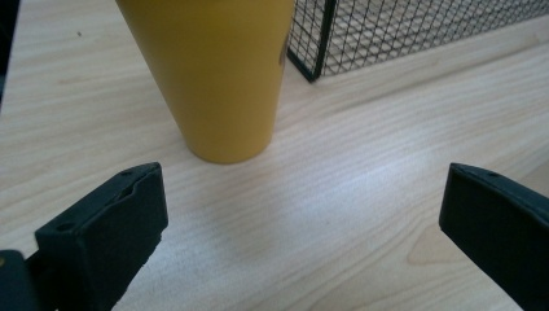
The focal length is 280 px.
How far away does the yellow cup at pixel [214, 71] sit from the point where this was shot? -> around 4.7 inches
Based on this photo, what's the distance between the yellow cup at pixel [214, 71] and the surface at [281, 145]? -> around 3.3 inches
Let me know the depth of the surface at [407, 249]. -> around 5.9 inches
How far is the surface at [359, 139] from where the picture was taken? -> around 7.7 inches
how far away is the surface at [323, 169] from the camera in this shot -> around 7.1 inches
What's the z-distance of the surface at [97, 73] from the camera? -> around 9.1 inches
For this image, determine the depth of the surface at [281, 145]. -> around 7.5 inches
